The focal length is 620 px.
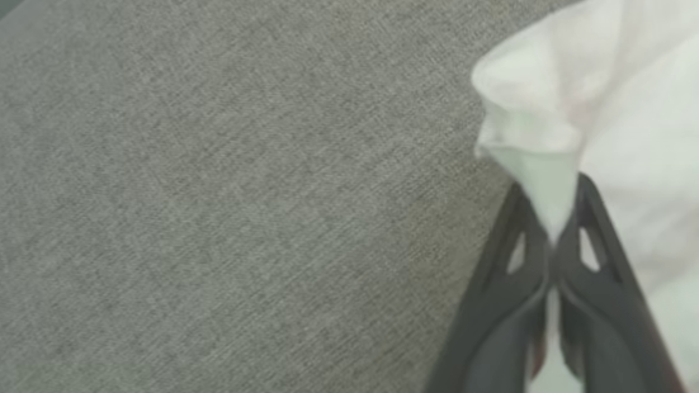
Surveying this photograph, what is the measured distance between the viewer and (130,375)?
198 millimetres

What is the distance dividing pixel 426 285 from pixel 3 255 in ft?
0.44

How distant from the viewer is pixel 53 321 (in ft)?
0.69

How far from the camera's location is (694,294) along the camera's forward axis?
5.04 inches

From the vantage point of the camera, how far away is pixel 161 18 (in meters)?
0.21

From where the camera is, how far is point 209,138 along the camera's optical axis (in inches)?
7.86

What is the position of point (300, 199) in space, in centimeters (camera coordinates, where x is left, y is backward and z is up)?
(1.3, -18.6, -0.1)

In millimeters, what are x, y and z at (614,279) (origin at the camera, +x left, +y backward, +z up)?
(-34, -77, -11)

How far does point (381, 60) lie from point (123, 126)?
83 millimetres

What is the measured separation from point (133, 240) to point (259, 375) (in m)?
0.06

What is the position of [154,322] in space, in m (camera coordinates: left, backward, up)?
(0.052, -0.198, -0.035)

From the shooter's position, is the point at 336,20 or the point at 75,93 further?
the point at 75,93

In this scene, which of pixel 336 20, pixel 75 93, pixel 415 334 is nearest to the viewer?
pixel 415 334

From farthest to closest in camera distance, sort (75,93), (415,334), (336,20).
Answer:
(75,93) → (336,20) → (415,334)

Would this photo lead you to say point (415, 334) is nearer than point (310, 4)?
Yes

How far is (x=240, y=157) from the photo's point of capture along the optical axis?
0.639 ft

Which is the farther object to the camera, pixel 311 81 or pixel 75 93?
pixel 75 93

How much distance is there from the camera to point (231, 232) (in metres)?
0.19

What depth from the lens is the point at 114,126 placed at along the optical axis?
21.4cm

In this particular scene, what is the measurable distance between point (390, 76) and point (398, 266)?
0.05 m

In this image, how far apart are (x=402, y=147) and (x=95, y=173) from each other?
9.6cm

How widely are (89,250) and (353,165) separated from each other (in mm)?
83

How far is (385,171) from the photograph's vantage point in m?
0.18
